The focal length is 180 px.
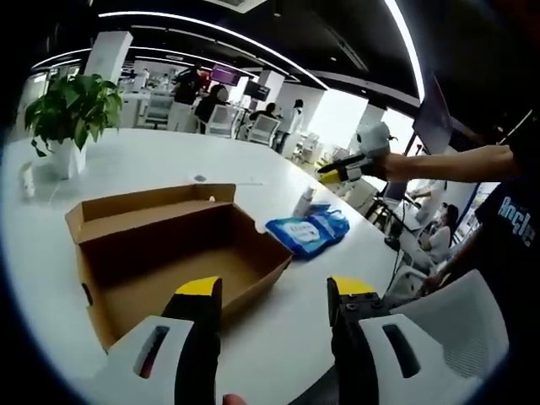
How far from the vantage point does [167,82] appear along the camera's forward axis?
4.043 metres

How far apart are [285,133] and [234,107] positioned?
156.1 cm

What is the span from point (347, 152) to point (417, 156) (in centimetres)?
436.9

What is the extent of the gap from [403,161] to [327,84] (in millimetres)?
6225

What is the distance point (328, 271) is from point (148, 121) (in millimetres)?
3282

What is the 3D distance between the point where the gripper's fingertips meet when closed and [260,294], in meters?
0.194

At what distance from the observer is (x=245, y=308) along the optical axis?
0.810 ft

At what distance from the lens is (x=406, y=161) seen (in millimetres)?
304

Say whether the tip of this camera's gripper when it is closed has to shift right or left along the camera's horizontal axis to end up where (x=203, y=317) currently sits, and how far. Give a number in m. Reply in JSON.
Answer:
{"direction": "left", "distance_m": 0.031}

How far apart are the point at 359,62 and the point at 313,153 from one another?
108.39 inches

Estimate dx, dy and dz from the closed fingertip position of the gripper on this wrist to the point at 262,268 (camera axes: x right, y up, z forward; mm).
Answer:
(-22, -73, 183)

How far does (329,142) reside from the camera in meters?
5.138

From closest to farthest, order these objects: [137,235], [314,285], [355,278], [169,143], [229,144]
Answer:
[137,235]
[314,285]
[355,278]
[169,143]
[229,144]

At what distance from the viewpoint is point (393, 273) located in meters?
0.469

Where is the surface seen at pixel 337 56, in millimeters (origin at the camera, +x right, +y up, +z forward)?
(1489, 3538, 3126)

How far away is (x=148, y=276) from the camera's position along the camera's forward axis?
0.210m

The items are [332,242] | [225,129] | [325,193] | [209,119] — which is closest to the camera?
[332,242]

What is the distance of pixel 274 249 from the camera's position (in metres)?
0.287

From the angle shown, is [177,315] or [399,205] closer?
[177,315]

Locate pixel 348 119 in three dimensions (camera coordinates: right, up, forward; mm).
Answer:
(2201, 2478, 4703)

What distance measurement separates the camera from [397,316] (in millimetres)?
53

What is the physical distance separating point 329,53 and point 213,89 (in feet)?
9.966

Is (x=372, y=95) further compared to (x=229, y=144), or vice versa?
(x=372, y=95)

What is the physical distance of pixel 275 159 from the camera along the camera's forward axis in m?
1.096

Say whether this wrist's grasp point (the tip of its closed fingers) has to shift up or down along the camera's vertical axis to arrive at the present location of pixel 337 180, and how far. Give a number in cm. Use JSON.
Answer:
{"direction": "up", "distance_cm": 9.5}

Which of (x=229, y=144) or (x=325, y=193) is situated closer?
(x=325, y=193)

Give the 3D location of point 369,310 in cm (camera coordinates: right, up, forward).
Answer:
(4.5, -5.3, 6.5)
